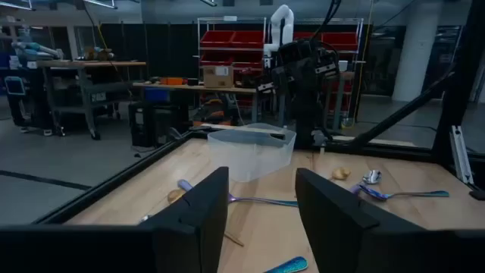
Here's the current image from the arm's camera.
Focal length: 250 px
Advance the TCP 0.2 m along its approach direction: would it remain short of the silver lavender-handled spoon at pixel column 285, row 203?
yes
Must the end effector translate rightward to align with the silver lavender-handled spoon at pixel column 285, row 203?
yes
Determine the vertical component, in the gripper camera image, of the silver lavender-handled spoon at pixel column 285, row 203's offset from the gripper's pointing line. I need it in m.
down: 0.207 m
